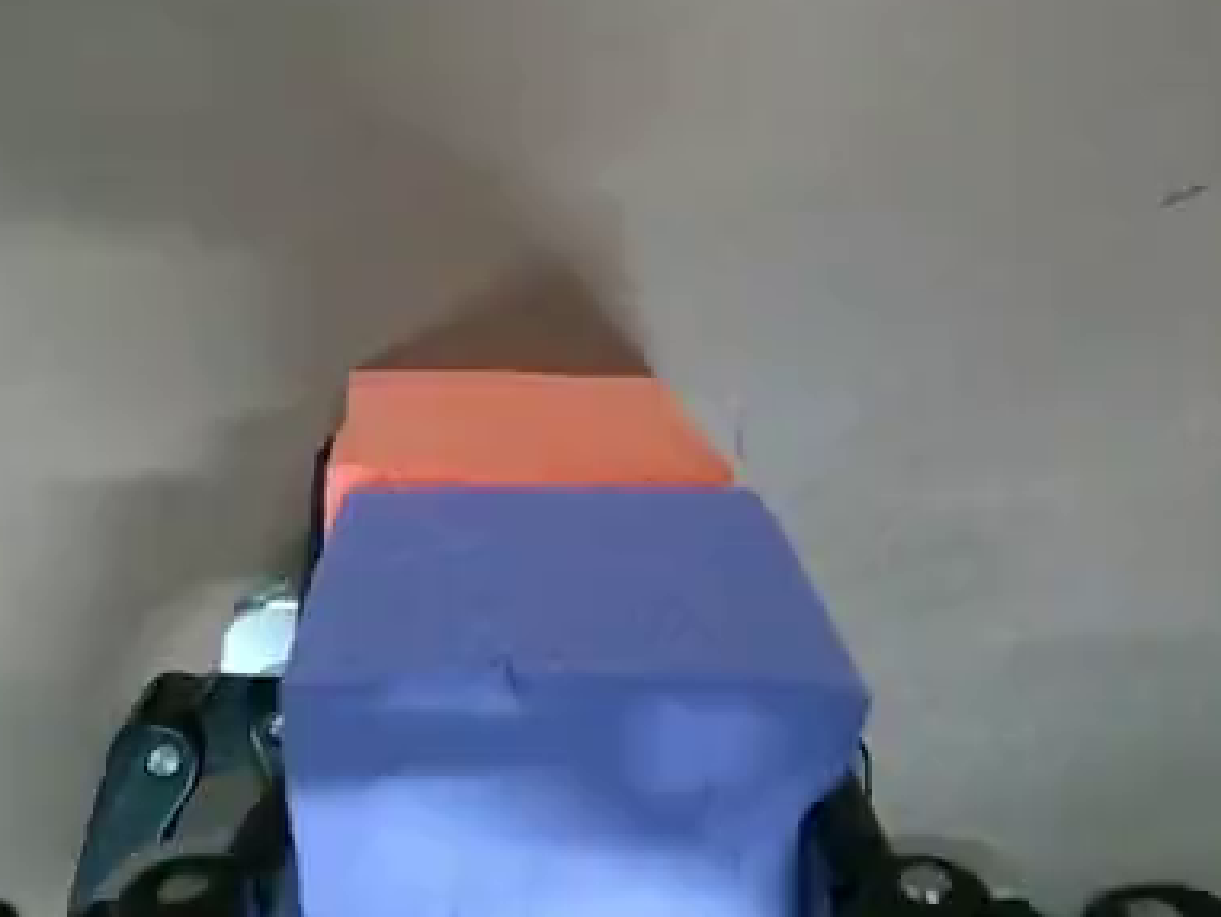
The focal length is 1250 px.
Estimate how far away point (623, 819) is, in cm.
12.5
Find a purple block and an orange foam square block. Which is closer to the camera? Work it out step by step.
Purple block: pixel (568, 706), depth ~ 12.2 cm
Orange foam square block: pixel (421, 428), depth ~ 20.0 cm
Depths: 12.2 < 20.0
Answer: purple block
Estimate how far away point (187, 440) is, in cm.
23.3
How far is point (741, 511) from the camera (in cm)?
16.8
